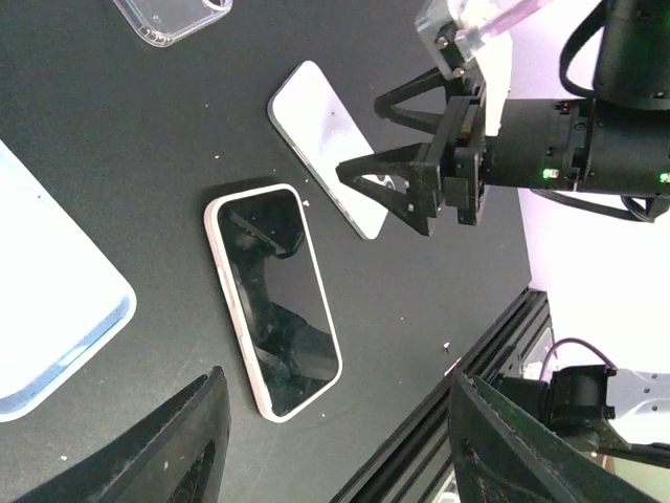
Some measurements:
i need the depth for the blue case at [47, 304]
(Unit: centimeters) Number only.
18.3

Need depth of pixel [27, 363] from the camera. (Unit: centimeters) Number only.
17.6

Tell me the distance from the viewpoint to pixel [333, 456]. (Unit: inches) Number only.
12.5

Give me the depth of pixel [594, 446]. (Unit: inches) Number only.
17.1

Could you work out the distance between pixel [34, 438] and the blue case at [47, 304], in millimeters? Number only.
59

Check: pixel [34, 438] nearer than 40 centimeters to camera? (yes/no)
Yes.

